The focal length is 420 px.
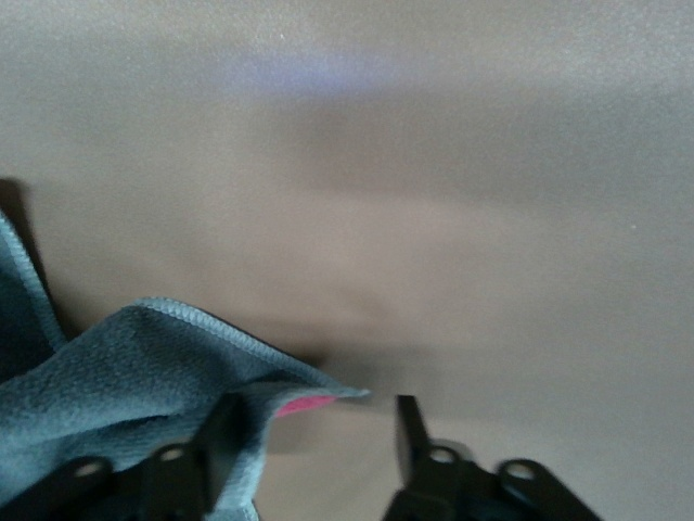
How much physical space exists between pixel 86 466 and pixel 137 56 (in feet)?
0.378

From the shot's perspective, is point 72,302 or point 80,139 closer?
point 80,139

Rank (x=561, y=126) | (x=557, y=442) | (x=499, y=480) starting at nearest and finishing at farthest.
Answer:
(x=499, y=480)
(x=561, y=126)
(x=557, y=442)

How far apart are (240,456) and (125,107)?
121 mm

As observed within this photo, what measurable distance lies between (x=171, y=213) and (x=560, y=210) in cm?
13.2

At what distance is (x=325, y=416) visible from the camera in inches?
7.11

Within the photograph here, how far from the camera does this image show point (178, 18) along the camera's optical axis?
0.397 feet

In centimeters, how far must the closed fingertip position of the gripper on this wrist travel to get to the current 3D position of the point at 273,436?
3.8

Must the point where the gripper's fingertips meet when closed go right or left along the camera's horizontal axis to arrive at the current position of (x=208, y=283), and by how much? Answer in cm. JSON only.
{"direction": "left", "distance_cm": 4.2}

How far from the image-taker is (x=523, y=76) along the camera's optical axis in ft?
0.401

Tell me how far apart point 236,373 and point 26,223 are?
3.69 inches

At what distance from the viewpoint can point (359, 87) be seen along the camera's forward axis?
126 millimetres

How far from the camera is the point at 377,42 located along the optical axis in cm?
12.1

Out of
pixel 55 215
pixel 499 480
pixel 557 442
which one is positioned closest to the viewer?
pixel 499 480

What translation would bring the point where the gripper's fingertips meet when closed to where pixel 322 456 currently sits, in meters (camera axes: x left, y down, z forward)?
(0.002, 0.029, 0.027)

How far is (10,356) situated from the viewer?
6.08 inches

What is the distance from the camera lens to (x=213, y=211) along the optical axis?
5.70 inches

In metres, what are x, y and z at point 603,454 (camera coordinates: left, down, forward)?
(-0.110, 0.084, 0.181)

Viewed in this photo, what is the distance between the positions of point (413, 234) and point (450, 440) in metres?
0.097

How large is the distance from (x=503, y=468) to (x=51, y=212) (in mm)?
167

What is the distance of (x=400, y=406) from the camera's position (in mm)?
145

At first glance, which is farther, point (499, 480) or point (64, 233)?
point (64, 233)

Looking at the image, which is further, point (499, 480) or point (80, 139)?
point (80, 139)

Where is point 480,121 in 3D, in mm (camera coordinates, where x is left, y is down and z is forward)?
(-40, -43, 128)

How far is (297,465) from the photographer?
0.194m

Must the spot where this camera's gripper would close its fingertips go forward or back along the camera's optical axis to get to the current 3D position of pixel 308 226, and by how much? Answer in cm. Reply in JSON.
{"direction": "back", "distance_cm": 1.9}

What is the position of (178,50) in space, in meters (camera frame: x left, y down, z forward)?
(0.051, -0.063, 0.124)
